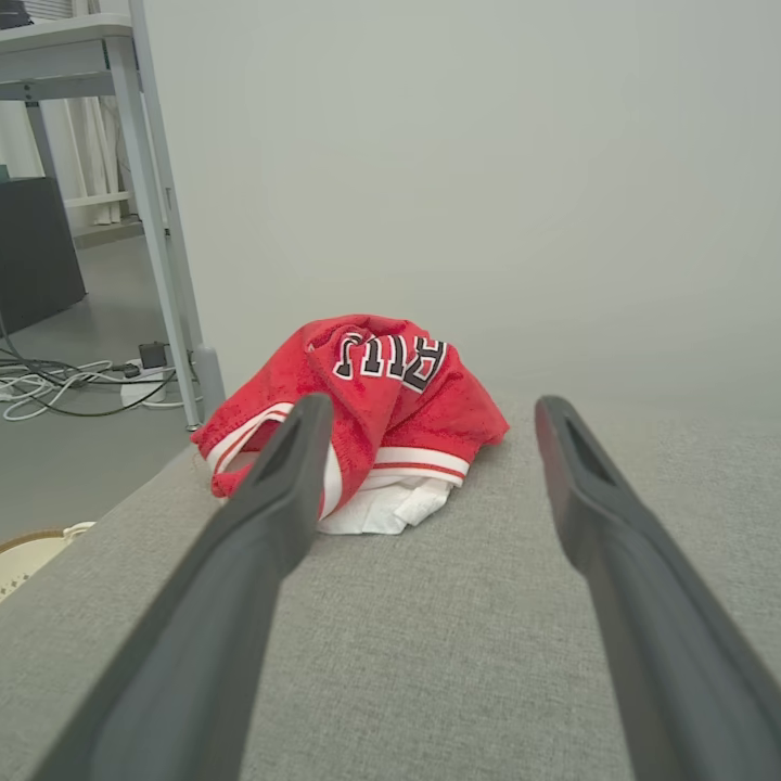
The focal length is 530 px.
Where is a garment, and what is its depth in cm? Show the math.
Location: (418, 415)
Endpoints: (271, 358), (428, 514)
Size in pixels = √((428 − 271)² + (514 − 358)²) = 221 px
True size ≈ 14.1 cm
Depth = focal length × true size / size in pixels = 530 × 14.1 / 221 = 33.8 cm
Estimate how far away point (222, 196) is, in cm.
80.9
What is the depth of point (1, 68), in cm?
98.3
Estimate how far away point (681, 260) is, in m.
0.661
